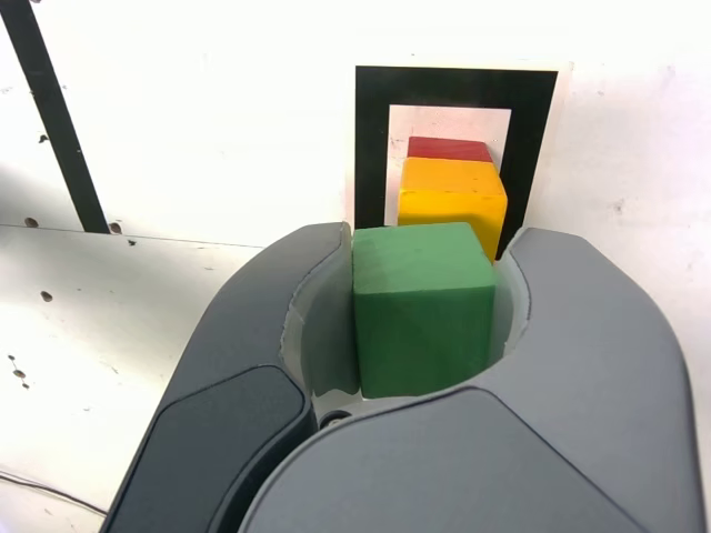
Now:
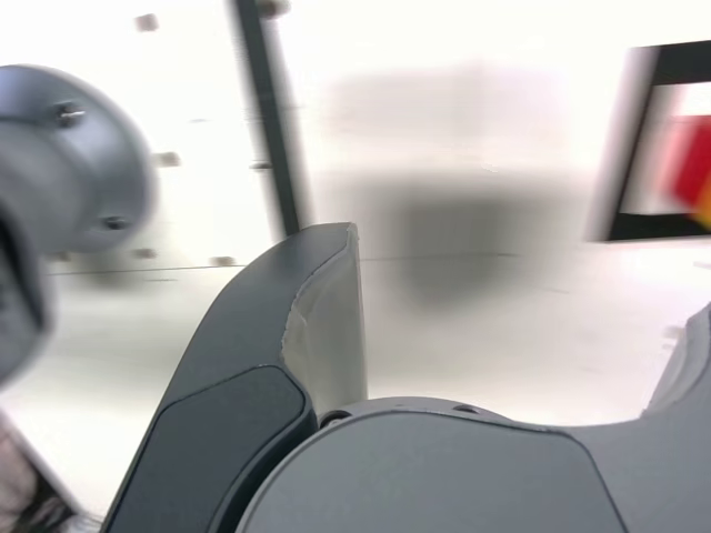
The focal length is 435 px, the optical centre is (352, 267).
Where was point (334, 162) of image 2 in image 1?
[103, 142]
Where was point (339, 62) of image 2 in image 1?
[88, 50]
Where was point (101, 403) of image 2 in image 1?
out of view
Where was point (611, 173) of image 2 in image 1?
[348, 182]
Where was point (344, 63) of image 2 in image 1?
[93, 52]
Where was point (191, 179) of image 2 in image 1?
out of view
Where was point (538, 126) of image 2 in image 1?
[271, 128]
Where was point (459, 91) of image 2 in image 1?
[195, 88]
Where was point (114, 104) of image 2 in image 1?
out of view
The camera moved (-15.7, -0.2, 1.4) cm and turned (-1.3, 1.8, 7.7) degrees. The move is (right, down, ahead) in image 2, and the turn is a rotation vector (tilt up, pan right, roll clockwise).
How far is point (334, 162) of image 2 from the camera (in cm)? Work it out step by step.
Match in image 1: (103, 142)
Lens distortion: small
Without the rotation = (103, 142) rotated by (1.3, -1.8, -7.7) degrees = (67, 165)
Shift in x = 67 - 334 = -267 px
Pixels from centre = 67 - 352 = -285 px
Depth = (focal length * move right - pixels from centre * move ahead) / shift = (435 * (-15.7) - (-285) * 1.4) / (-267) = (-6829.5 - (-399)) / (-267) = -6430.5 / (-267) = 24.1 cm
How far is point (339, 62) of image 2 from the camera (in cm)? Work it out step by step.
Match in image 1: (88, 50)
Lens distortion: small
Without the rotation = (88, 50) rotated by (1.3, -1.8, -7.7) degrees = (37, 72)
Shift in x = 37 - 339 = -302 px
Pixels from centre = 37 - 352 = -315 px
Depth = (focal length * move right - pixels from centre * move ahead) / shift = (435 * (-15.7) - (-315) * 1.4) / (-302) = (-6829.5 - (-441)) / (-302) = -6388.5 / (-302) = 21.2 cm
